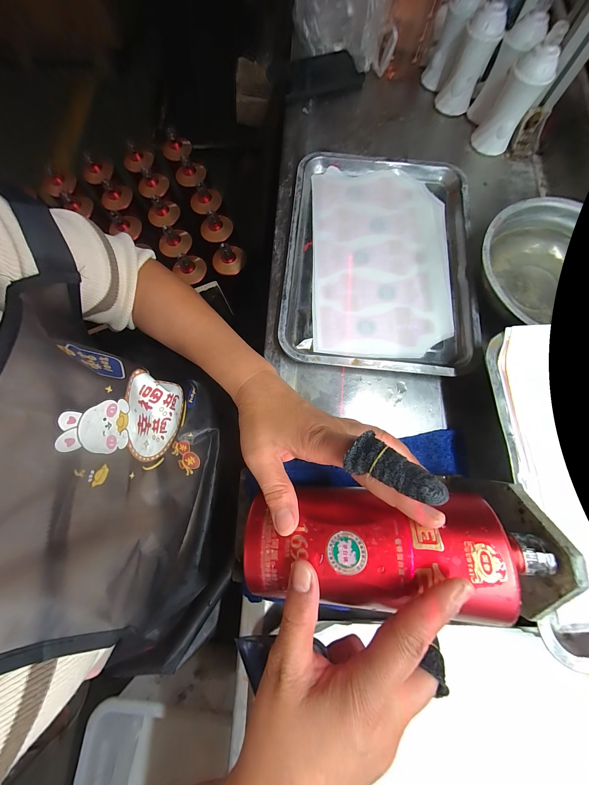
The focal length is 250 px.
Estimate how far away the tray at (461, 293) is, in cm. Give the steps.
Opposite edges: (379, 158), (379, 370)
True size ≈ 29.9 cm
Apparent size = 370 − 158 = 212 px
Distance from the camera = focal length × true size ÷ apparent size = 250 × 29.9 ÷ 212 = 35.3 cm
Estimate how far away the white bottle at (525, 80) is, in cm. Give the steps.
Opposite edges: (567, 21), (476, 152)
True size ≈ 23.5 cm
Apparent size = √((567 − 476)² + (152 − 21)²) = 160 px
Distance from the camera = focal length × true size ÷ apparent size = 250 × 23.5 ÷ 160 = 36.7 cm
